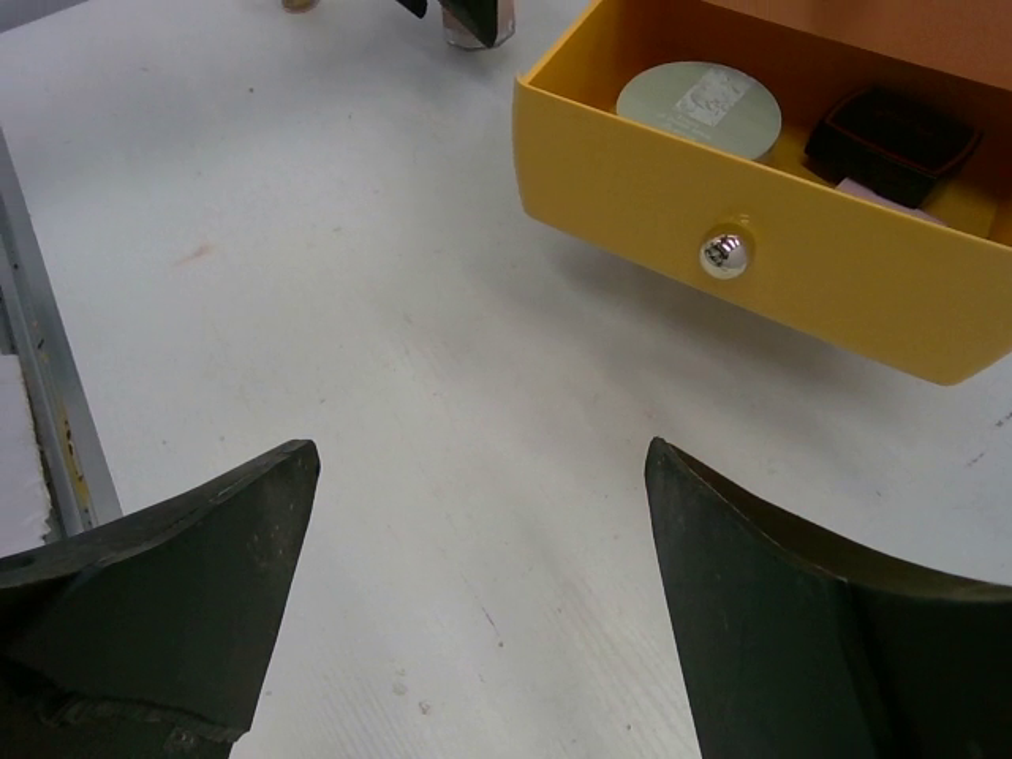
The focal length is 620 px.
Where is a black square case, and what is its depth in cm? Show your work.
Position in the image: (895, 139)
Edges: (823, 118), (957, 171)
Size in the image = sqrt((957 - 823)**2 + (171 - 118)**2) = 144 px
True size ~ 6.5 cm
Distance = focal length * true size / size in the image = 620 * 6.5 / 144 = 28.0 cm
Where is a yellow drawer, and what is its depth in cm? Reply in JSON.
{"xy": [761, 271], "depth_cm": 26.5}
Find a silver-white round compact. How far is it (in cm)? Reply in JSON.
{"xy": [699, 103], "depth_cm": 28.8}
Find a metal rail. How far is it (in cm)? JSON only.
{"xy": [40, 380], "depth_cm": 42.2}
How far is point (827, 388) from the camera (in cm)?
37.3
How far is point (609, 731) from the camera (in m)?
0.297
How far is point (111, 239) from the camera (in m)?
0.476
